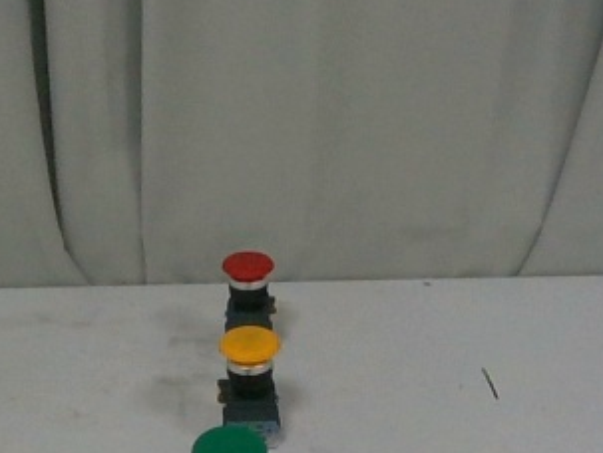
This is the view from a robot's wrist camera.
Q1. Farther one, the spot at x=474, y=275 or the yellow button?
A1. the spot at x=474, y=275

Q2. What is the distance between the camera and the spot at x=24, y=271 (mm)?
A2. 678 mm

